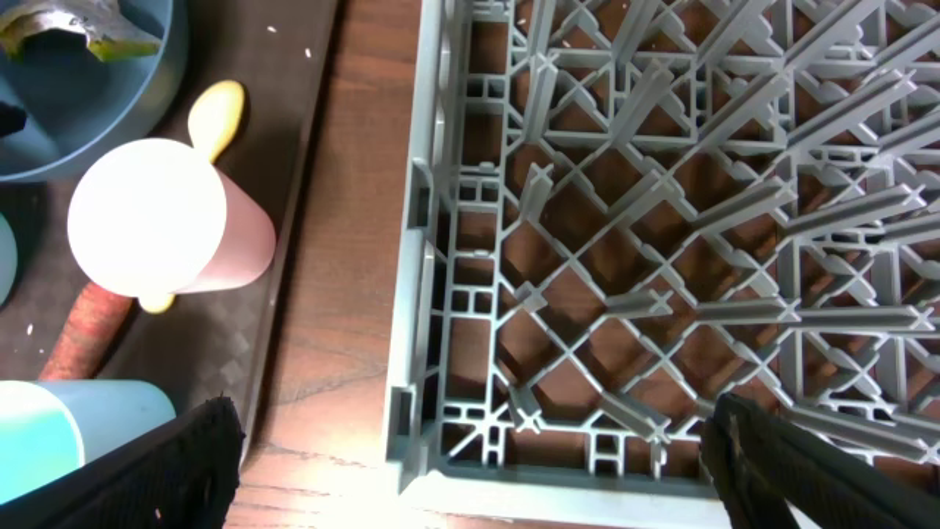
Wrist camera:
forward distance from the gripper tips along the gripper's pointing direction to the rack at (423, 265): 115mm
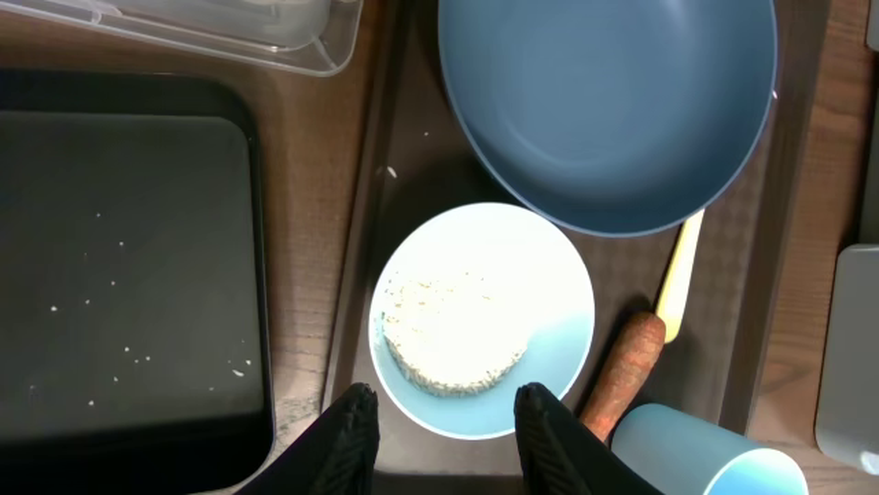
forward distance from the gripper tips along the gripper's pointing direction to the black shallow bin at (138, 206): 135mm
